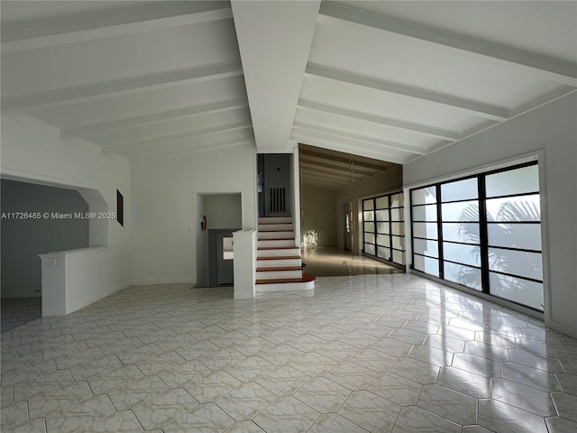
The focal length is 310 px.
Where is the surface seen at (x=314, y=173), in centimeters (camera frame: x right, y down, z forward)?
(61, -102, 745)

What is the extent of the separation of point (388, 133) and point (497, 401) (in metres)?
4.54

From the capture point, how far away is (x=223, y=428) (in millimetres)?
1991

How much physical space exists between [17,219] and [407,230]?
332 inches

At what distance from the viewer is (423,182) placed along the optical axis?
6.41 m

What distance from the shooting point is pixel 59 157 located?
4629 millimetres

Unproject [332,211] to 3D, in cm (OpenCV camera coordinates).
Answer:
(107, -12, 763)

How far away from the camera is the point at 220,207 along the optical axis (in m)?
7.88

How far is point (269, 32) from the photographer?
2578 millimetres

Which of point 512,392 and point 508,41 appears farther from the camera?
point 508,41

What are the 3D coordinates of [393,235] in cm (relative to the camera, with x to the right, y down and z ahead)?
(270, 50, 799)

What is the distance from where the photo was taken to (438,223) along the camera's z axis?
6246 mm

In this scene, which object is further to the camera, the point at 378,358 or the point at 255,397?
the point at 378,358

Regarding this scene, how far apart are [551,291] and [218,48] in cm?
462

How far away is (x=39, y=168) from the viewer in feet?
13.7

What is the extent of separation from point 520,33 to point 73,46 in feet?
12.8

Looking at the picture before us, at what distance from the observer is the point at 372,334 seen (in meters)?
3.61

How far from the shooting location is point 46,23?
249 centimetres

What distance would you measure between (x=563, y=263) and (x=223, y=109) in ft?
15.9

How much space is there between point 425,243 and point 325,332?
4195mm

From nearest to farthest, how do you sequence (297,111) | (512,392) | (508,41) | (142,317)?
(512,392), (508,41), (142,317), (297,111)

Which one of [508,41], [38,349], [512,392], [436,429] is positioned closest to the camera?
[436,429]

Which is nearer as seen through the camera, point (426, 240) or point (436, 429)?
point (436, 429)
